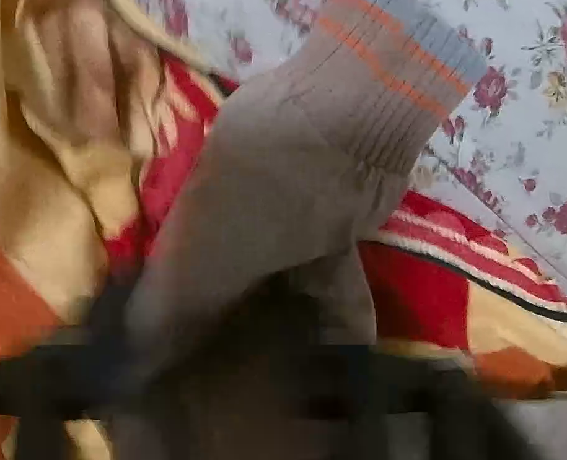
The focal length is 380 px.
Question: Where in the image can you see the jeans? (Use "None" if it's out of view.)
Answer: None

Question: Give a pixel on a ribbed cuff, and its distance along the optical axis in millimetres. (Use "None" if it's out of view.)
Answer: [399, 58], 98 millimetres

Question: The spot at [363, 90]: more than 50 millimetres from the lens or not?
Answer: yep

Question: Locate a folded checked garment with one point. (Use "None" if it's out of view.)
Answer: None

